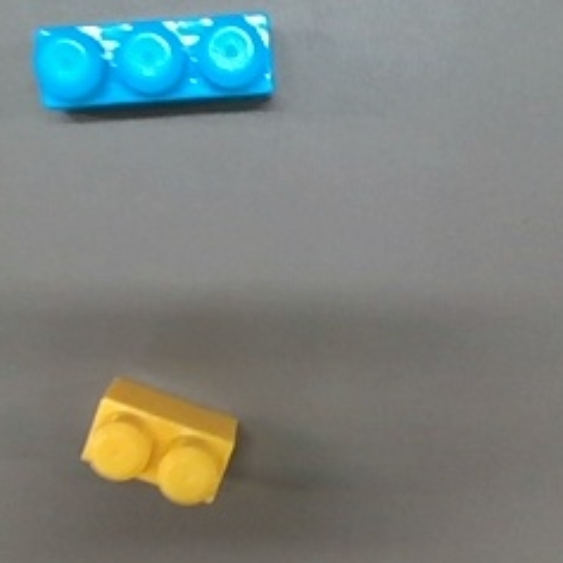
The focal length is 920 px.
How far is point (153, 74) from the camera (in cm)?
35.8
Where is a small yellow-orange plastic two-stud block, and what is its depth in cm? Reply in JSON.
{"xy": [155, 438], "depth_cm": 41.2}
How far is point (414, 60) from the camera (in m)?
0.406
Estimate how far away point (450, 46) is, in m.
0.405
